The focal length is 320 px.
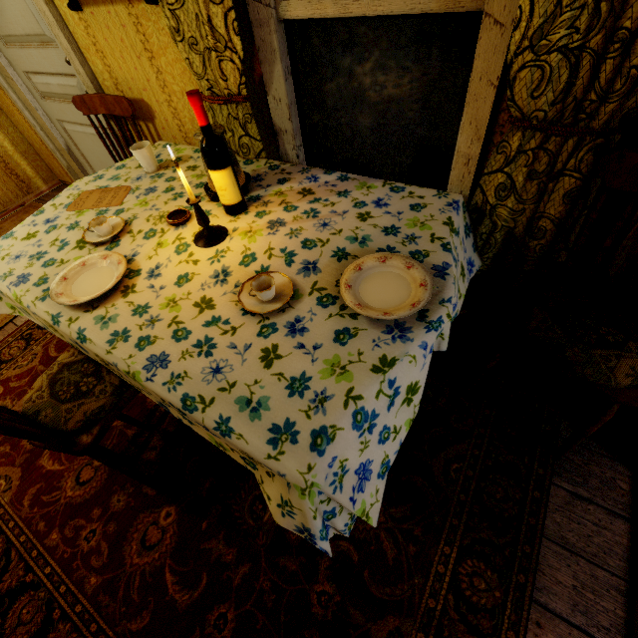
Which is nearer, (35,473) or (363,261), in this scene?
(363,261)

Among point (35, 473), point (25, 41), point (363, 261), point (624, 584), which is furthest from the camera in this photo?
point (25, 41)

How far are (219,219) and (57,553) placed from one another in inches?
68.0

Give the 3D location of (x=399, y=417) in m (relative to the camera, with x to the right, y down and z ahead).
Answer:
(0.25, 0.31, 1.00)

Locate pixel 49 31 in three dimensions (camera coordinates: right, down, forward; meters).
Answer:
(-1.88, -2.00, 2.22)

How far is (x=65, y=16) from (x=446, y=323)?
9.41ft

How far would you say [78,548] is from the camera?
1488 mm

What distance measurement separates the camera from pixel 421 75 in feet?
4.25

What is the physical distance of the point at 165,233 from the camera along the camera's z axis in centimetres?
145

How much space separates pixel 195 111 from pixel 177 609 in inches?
77.0

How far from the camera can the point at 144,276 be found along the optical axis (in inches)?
50.4

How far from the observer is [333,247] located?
4.08 feet

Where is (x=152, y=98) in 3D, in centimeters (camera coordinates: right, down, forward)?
(-109, -144, 208)

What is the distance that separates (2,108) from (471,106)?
15.0 ft

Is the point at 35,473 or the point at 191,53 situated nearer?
the point at 191,53

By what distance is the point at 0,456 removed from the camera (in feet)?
5.98

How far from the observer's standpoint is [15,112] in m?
3.21

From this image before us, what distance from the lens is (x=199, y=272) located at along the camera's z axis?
1.25m

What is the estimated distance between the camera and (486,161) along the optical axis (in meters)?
1.35

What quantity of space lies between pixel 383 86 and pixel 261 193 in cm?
71

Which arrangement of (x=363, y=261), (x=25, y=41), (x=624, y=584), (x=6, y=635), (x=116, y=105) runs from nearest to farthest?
(x=363, y=261), (x=624, y=584), (x=6, y=635), (x=116, y=105), (x=25, y=41)

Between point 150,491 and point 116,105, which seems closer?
point 150,491

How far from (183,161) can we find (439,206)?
1.48m
